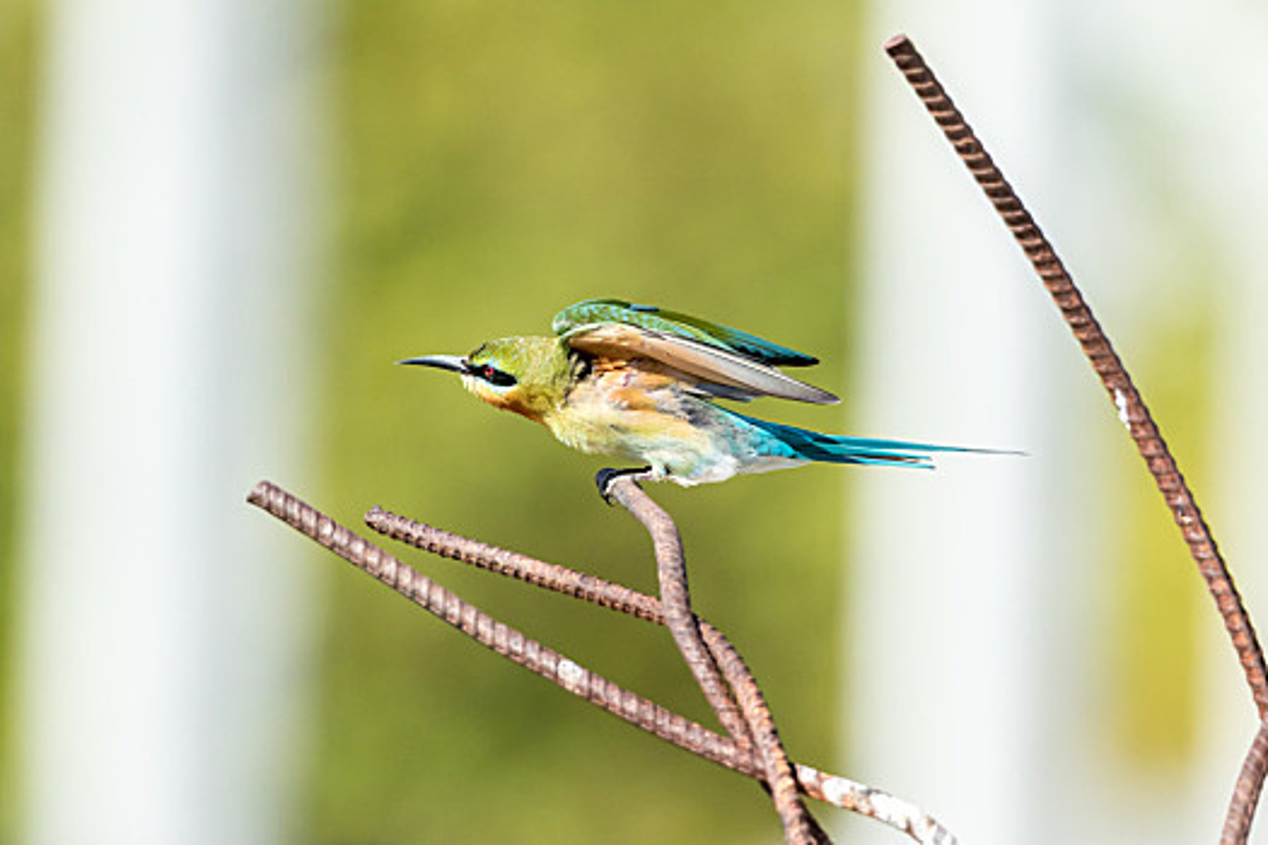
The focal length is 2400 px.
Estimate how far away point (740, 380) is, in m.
0.87
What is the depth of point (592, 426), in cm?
95.1
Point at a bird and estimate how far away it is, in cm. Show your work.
Pixel: (665, 397)
Edges: (399, 363), (989, 450)
Apparent span = √((989 − 399)² + (450 − 363)²) = 596 px
True span ≈ 23.0 cm
Distance from the camera = focal length × true span / apparent span = 2400 × 23.0 / 596 = 92.6 cm
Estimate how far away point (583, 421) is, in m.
0.95
